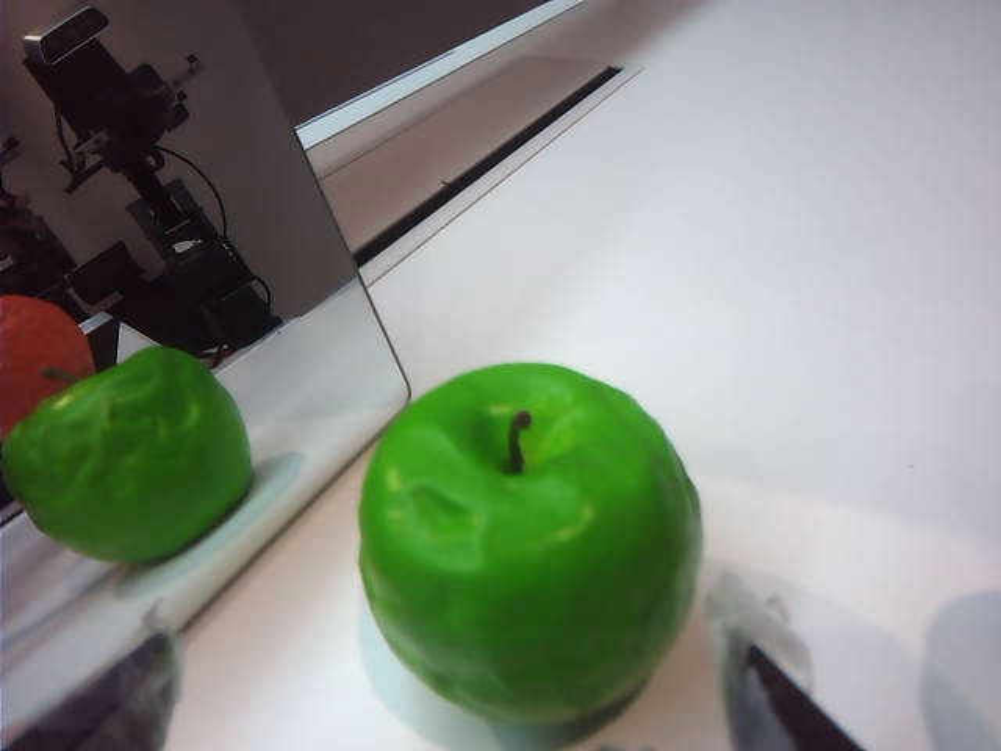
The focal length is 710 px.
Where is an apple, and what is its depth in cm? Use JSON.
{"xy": [529, 538], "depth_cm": 13.4}
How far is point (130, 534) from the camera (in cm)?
18.9
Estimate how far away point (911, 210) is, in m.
0.37
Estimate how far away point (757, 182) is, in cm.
40.7
